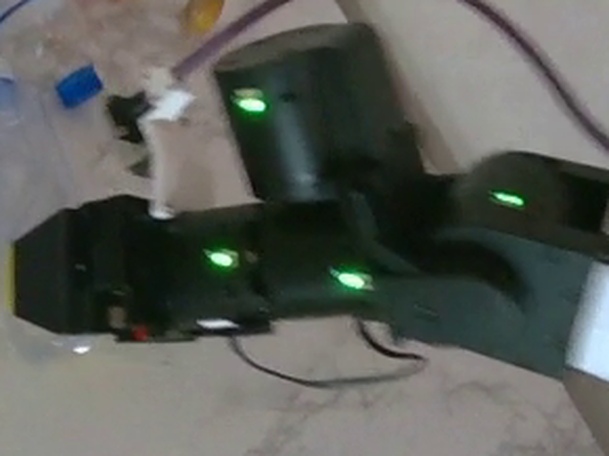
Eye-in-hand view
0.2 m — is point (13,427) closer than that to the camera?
No.
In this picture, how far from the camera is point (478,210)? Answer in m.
It's 0.307 m away.
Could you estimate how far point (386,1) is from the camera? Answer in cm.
Maybe 90.2 cm.
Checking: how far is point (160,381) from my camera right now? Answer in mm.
497 mm, roughly.
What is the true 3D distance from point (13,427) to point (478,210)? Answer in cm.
Roughly 27.0 cm.
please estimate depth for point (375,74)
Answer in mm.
That's 327 mm.
